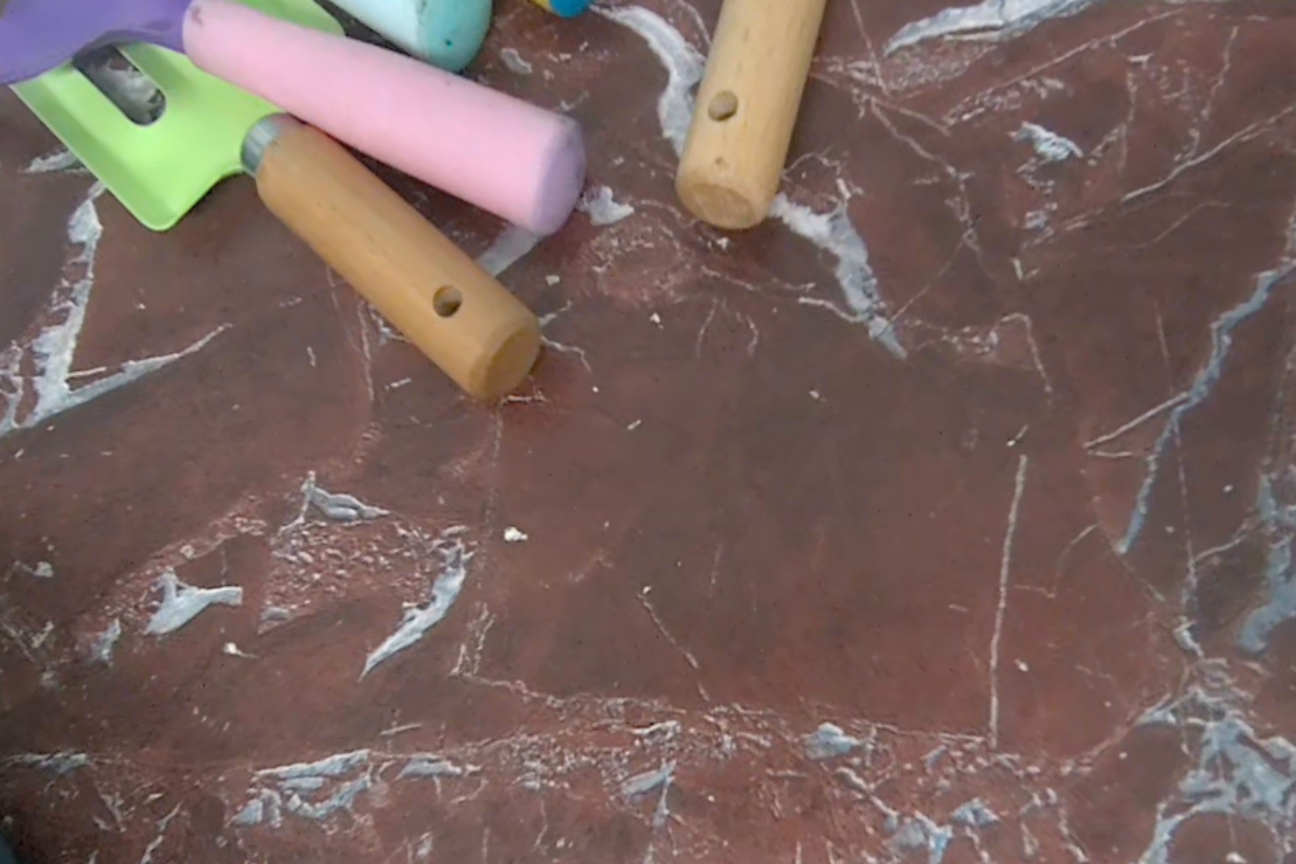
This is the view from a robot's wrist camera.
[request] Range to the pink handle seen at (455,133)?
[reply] roughly 21.5 cm
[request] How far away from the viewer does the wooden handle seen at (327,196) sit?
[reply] roughly 22.0 cm
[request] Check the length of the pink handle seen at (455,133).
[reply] roughly 10.7 cm
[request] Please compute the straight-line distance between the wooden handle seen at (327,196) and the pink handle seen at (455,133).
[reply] roughly 3.4 cm
